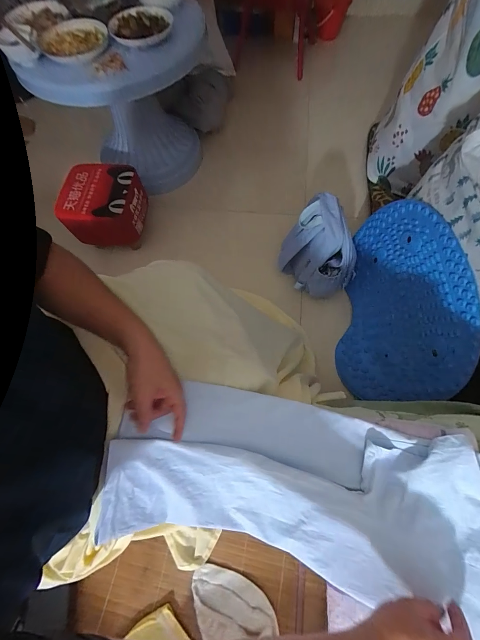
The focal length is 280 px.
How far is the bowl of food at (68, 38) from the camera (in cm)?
84.1
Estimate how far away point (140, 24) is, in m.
0.82
